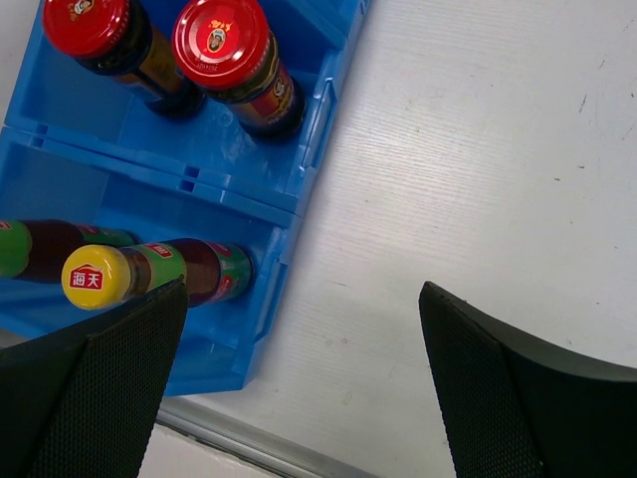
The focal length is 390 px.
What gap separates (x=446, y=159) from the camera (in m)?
0.354

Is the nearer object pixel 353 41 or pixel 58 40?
pixel 58 40

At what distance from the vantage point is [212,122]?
39.5 cm

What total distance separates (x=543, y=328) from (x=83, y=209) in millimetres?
451

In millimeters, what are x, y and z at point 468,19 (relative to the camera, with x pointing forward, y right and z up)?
(357, 138, 209)

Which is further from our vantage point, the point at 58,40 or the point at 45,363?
the point at 58,40

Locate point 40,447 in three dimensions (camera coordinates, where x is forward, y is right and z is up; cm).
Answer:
(7.3, -5.2, -3.8)

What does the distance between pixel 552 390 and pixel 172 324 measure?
0.377 ft

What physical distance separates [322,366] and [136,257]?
0.211 m

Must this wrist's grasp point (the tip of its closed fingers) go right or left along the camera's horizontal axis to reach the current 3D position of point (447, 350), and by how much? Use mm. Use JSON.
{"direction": "right", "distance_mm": 45}

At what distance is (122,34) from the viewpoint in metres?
0.273

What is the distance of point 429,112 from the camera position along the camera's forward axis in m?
0.359

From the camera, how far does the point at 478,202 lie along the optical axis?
1.139ft

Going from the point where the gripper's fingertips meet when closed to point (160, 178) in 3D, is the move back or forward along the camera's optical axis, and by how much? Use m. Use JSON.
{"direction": "forward", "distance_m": 0.133}

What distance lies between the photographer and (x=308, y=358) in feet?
1.204

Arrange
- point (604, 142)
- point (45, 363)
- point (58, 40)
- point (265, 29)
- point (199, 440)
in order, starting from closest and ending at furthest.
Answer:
point (45, 363), point (265, 29), point (58, 40), point (604, 142), point (199, 440)

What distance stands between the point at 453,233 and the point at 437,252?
22mm

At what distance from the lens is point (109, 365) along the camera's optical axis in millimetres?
95

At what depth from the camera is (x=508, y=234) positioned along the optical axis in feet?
1.118

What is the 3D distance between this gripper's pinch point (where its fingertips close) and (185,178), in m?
0.170

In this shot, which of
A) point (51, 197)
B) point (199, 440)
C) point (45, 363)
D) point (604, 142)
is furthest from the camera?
point (199, 440)

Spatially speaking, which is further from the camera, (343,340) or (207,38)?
(343,340)

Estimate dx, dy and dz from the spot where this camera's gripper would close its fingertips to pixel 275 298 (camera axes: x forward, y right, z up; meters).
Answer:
(0.197, -0.032, -0.031)

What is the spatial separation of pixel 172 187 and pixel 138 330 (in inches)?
7.51

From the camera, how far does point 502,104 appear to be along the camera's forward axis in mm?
348

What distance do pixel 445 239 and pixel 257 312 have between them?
17.8 centimetres

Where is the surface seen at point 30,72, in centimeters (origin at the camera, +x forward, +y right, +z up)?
(30.8, -23.1, 13.8)
